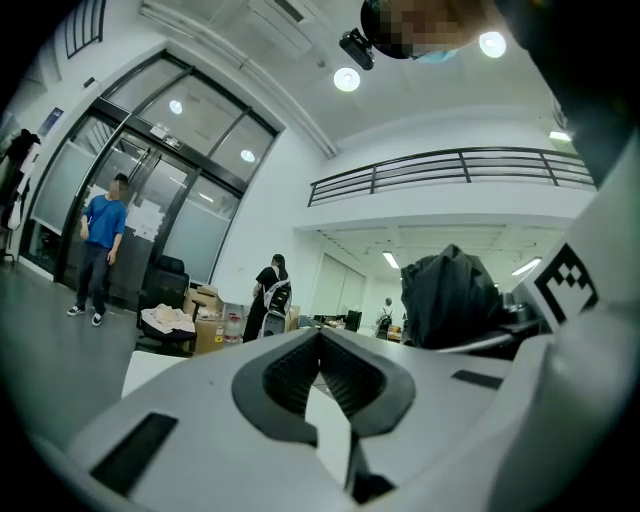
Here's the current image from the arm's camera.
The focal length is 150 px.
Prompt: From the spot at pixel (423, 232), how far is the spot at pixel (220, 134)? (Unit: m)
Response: 4.26

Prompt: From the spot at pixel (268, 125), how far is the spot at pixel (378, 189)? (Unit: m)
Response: 2.98

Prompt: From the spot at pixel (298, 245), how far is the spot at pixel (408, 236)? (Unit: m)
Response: 2.33

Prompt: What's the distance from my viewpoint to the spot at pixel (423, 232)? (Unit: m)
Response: 2.41

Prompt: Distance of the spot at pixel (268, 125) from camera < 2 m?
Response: No

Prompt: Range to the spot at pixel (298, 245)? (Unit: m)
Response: 3.38

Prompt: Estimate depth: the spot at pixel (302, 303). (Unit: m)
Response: 3.56

